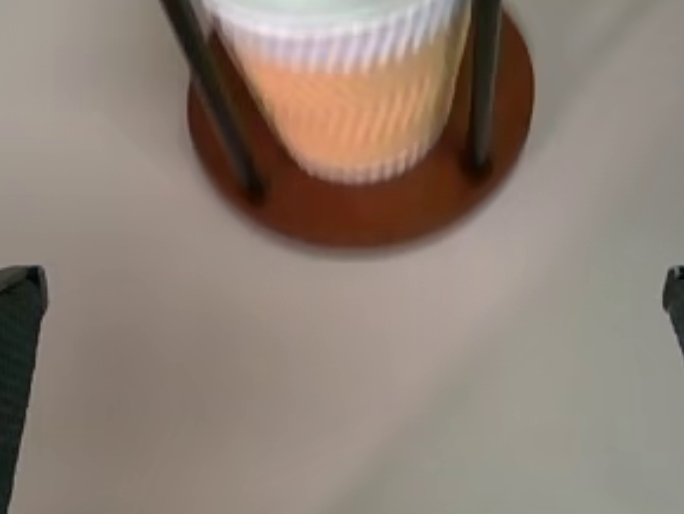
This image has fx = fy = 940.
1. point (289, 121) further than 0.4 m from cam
nope
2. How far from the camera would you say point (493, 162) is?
0.266 m
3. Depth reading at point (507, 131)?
0.270 m
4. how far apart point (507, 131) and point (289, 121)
0.068 m
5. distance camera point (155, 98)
0.295 m
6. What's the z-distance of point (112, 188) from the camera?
0.285 m
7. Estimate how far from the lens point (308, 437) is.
0.254 m
